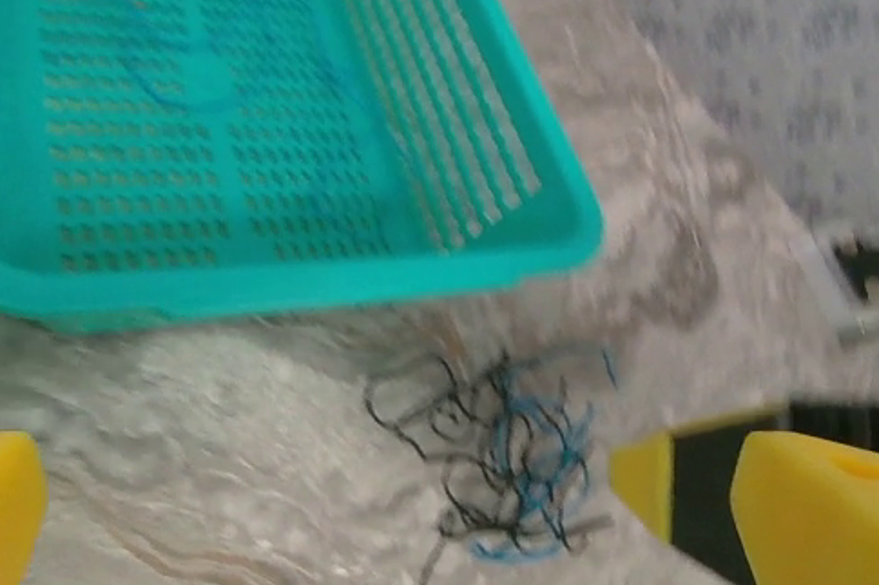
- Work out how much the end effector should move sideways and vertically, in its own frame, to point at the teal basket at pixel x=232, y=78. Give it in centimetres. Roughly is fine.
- It's 9 centimetres to the left and 4 centimetres down in the gripper's frame.
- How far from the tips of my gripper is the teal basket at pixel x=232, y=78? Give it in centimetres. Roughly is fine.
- The gap is 35 centimetres.
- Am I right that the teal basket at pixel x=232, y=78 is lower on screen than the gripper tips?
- No.
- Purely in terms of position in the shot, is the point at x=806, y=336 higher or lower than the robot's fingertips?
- The point at x=806, y=336 is higher in the shot.
